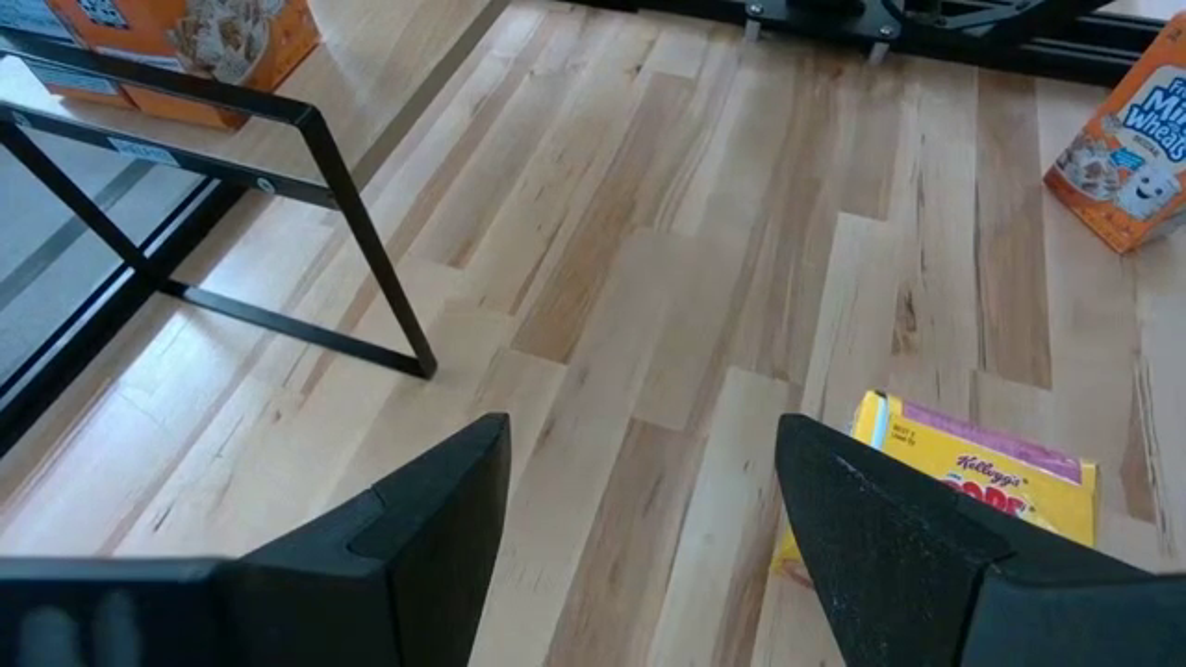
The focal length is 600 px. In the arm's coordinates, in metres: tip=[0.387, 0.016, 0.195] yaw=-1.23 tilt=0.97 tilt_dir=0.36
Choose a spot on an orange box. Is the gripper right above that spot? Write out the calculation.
Orange box: at (1118, 175)
Going straight down, the gripper lands at: (633, 637)
Gap right in the picture ≈ 0.312 m
Gap up in the picture ≈ 0.254 m
Picture right, in the arm's axes = (cos(yaw), sin(yaw)) = (cos(-1.23), sin(-1.23)) = (0.334, -0.942)
Picture up, in the arm's axes = (-sin(yaw), cos(yaw)) = (0.942, 0.334)
Move = gap right × picture right + gap up × picture up = 0.312 × (0.334, -0.942) + 0.254 × (0.942, 0.334) = (0.343, -0.209) m
Target = tip + move = (0.387, 0.016) + (0.343, -0.209) = (0.730, -0.193) m
Distance to move = √(0.343² + (-0.209)²) = 0.402 m
Lined up (within 0.02 m)? 0.402 ≥ 0.02, so no
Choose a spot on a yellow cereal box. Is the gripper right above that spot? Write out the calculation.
Yellow cereal box: at (1034, 482)
Going straight down, the gripper lands at: (633, 637)
Gap right in the picture ≈ 0.122 m
Gap up in the picture ≈ 0.023 m
Picture right, in the arm's axes = (cos(yaw), sin(yaw)) = (cos(-1.23), sin(-1.23)) = (0.334, -0.942)
Picture up, in the arm's axes = (-sin(yaw), cos(yaw)) = (0.942, 0.334)
Move = gap right × picture right + gap up × picture up = 0.122 × (0.334, -0.942) + 0.023 × (0.942, 0.334) = (0.062, -0.107) m
Target = tip + move = (0.387, 0.016) + (0.062, -0.107) = (0.449, -0.091) m
Distance to move = √(0.062² + (-0.107)²) = 0.124 m
Lined up (within 0.02 m)? 0.124 ≥ 0.02, so no
